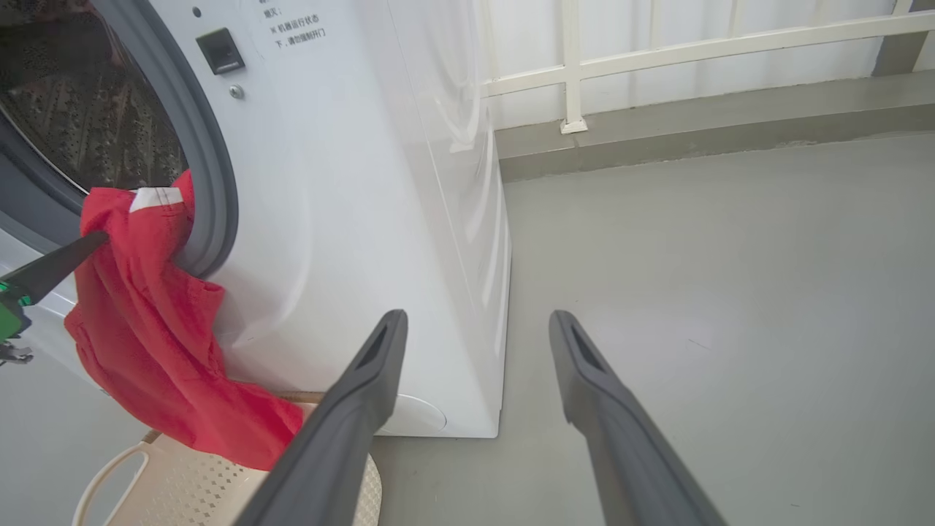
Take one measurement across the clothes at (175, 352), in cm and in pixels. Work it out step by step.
Physical span ≈ 28.3 cm
Endpoints: (98, 187), (227, 460)
Span in the image = √((227 - 98)² + (460 - 187)²) = 302 px
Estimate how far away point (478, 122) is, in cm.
47.3
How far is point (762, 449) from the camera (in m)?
0.375
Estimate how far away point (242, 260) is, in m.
0.310
